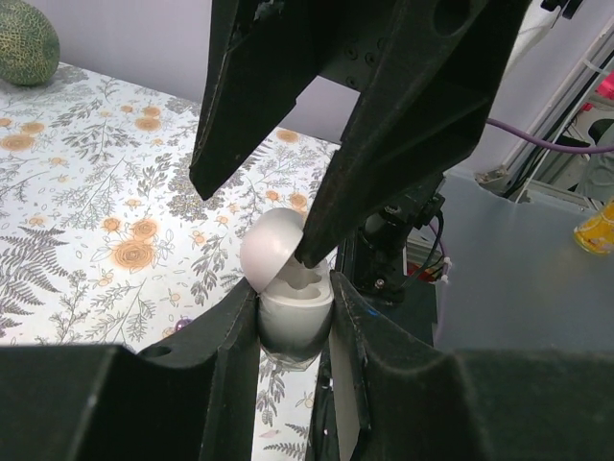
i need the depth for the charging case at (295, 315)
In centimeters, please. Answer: 10.7
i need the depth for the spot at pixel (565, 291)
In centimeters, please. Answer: 56.5
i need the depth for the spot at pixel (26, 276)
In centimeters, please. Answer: 38.5
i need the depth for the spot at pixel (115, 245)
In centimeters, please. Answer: 43.7
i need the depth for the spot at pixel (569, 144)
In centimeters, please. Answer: 92.2
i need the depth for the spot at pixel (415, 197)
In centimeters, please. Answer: 42.6
